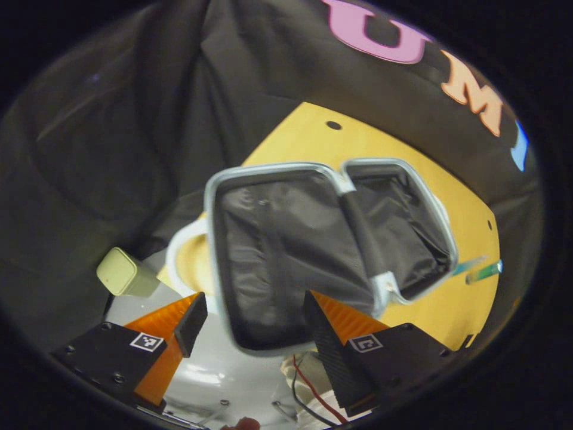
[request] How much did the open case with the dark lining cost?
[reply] Can't tell from the photo.
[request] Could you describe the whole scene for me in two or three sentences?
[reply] A wide fisheye view looks down past two black and orange gripper fingers at an open case with a dark lining and a pale rim. Behind it is a light wooden surface, with dark cloth draped around the area. Large colourful letters stand out against the dark backdrop at the upper right.
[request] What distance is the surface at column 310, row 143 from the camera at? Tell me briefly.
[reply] 475 mm, roughly.
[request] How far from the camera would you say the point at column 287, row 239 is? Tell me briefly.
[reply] Its depth is about 277 mm.
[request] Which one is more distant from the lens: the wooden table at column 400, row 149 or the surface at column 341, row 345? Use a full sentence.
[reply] The wooden table at column 400, row 149 is the more distant one.
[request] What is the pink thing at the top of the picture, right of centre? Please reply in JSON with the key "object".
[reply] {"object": "large pink letter U"}
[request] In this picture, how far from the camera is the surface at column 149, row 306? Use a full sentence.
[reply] The camera is 701 mm from the surface at column 149, row 306.
